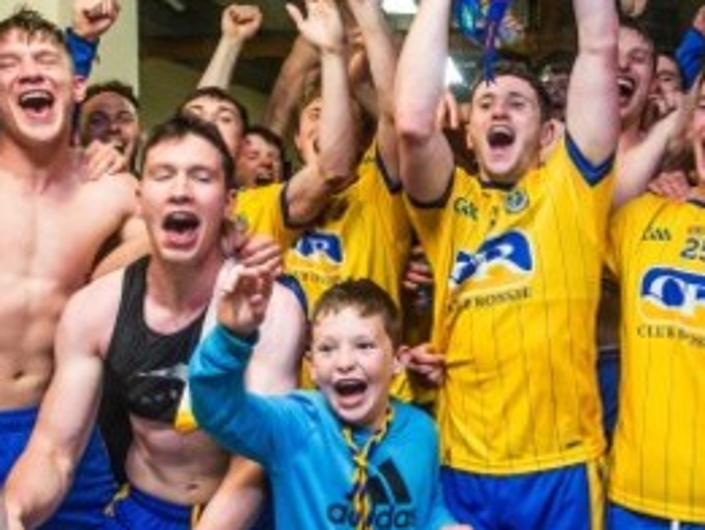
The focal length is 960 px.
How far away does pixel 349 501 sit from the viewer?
222cm

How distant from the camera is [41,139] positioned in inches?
113

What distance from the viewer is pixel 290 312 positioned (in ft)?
8.07

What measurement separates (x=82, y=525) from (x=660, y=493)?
155 cm

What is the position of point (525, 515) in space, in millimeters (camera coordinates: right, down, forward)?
(425, 611, 2349)

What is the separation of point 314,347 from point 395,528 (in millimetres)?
452

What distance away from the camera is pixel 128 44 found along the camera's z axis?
5177mm

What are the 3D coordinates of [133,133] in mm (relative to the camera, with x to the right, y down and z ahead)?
(-796, -499, 3874)

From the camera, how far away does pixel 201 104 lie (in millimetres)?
3416

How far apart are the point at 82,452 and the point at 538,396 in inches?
45.6

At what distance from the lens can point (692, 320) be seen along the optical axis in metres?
2.29

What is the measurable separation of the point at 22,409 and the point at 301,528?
91 centimetres

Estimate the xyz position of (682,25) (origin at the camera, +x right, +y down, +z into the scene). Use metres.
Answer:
(3.52, -2.58, 9.85)

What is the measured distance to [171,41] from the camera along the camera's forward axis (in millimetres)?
10993

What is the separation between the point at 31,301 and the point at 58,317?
8 cm

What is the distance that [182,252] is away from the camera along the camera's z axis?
2.47 m

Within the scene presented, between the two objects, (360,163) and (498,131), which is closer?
(498,131)

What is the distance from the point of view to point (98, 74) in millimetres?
4896

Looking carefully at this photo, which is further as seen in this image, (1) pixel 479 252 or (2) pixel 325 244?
(2) pixel 325 244

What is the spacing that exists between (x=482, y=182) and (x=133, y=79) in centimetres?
296

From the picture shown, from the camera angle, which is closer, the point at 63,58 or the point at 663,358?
the point at 663,358
